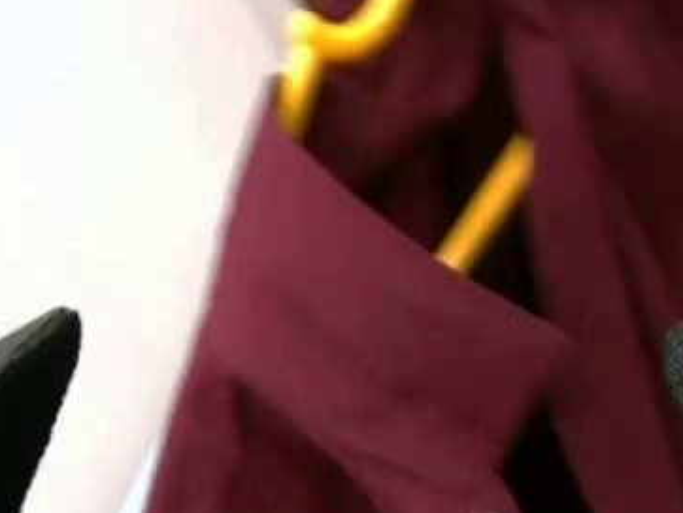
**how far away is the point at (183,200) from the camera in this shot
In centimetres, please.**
75.3 cm

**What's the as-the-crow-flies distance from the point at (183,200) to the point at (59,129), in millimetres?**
155 mm

